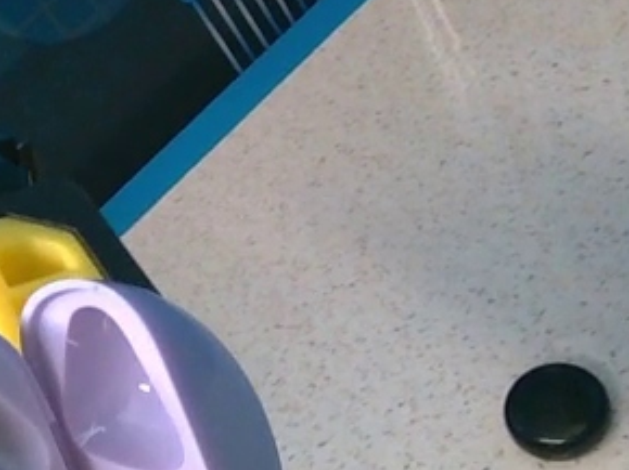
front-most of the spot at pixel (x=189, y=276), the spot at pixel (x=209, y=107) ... the spot at pixel (x=189, y=276)
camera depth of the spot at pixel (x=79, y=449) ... 0.087 meters
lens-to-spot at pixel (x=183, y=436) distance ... 0.079 meters
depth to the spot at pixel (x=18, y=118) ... 0.703 meters
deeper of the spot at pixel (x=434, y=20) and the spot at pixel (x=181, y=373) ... the spot at pixel (x=434, y=20)
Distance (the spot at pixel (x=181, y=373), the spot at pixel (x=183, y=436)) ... 0.006 meters
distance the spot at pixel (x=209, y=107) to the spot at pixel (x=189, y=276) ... 0.234 meters
